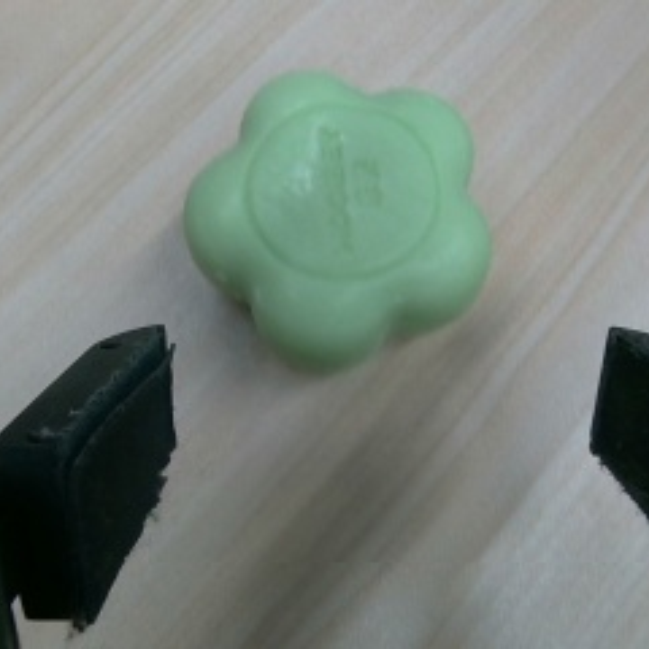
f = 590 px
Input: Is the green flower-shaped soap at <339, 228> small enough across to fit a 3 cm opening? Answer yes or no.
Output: no
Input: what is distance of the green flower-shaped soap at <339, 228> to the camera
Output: 11.3 cm
